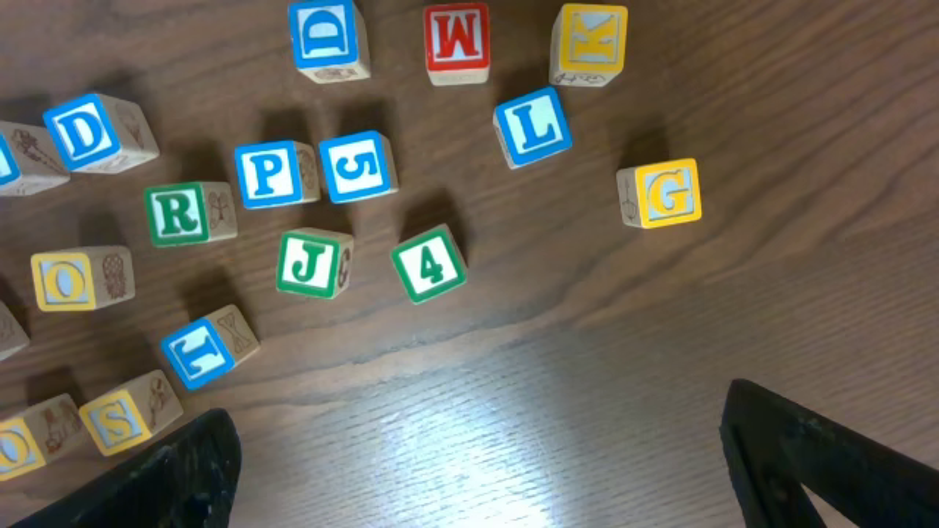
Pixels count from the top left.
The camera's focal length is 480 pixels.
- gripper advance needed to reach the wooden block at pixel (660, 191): 15.1cm.
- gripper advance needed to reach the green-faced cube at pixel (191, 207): 15.1cm.
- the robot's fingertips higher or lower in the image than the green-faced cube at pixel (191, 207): Lower.
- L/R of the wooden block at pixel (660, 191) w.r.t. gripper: Right.
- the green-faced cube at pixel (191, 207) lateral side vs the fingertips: Left.
